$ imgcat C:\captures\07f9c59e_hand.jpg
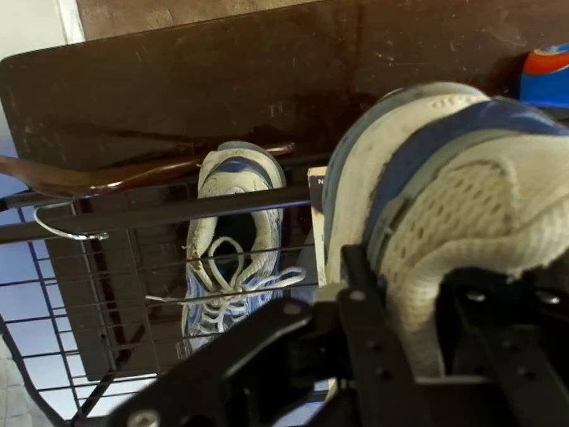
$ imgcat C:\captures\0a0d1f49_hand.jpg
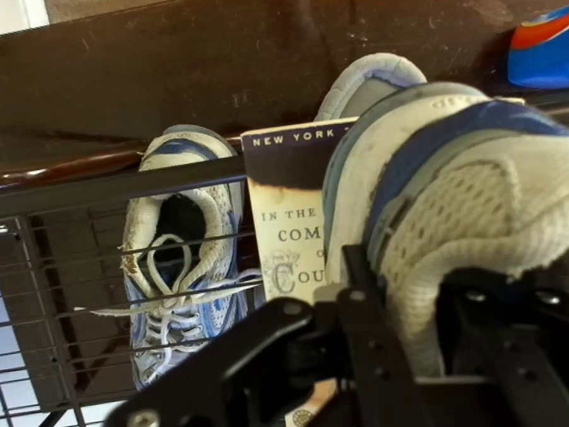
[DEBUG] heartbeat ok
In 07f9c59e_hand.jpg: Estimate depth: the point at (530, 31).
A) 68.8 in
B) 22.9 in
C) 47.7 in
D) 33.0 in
B
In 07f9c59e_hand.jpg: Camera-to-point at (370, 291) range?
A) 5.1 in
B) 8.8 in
A
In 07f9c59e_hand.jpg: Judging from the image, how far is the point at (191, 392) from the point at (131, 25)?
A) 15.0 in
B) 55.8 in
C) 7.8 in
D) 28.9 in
B
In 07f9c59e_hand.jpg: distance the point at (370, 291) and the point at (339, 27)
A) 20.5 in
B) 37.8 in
A
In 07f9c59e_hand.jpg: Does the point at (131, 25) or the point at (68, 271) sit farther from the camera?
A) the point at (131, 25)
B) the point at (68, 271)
A
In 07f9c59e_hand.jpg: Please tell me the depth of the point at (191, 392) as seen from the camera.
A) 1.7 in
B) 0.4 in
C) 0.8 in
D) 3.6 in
D
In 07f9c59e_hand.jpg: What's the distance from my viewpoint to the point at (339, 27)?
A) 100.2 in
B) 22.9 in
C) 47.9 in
B
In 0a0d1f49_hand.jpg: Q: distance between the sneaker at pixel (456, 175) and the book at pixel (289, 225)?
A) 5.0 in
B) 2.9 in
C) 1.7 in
A
